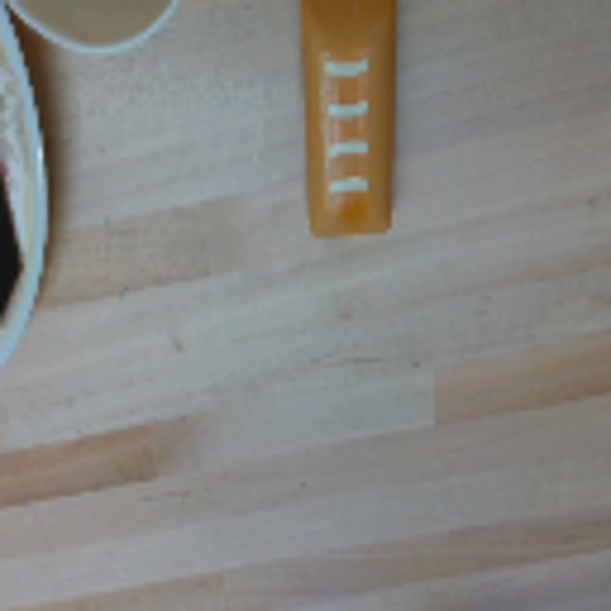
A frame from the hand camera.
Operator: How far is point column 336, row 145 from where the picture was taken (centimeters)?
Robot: Its depth is about 30.8 cm.
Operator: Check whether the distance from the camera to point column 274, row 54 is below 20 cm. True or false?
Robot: false
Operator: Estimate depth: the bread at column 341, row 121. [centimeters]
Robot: 30.3 cm from the camera.
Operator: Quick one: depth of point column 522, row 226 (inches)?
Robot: Point column 522, row 226 sits about 13.8 in away.
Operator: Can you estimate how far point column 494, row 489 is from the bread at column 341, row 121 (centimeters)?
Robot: ~23.5 cm
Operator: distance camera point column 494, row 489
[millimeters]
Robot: Roughly 420 mm from the viewpoint.
